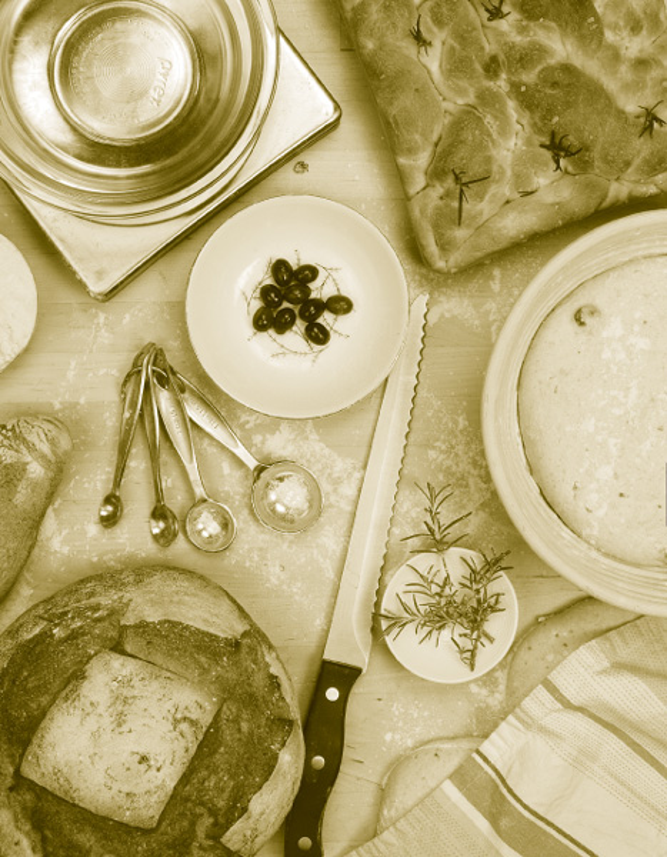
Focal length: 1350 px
The estimated width of the rosemary sprig in dish at pixel (446, 594) is seventy millimetres.
At its longest, the measuring spoon set at pixel (179, 414) measures roughly one hundred twenty-eight millimetres.
The span of the rosemary sprig in dish at pixel (446, 594) along its longest direction is ninety-nine millimetres.
